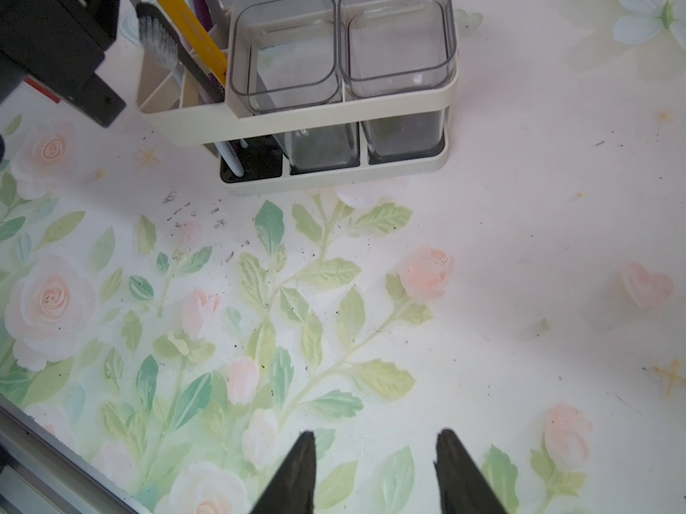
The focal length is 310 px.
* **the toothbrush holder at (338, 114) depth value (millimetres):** 227
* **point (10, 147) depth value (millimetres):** 440
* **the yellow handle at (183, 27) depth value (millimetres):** 211
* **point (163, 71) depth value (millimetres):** 249
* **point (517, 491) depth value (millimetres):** 221
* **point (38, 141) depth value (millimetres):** 431
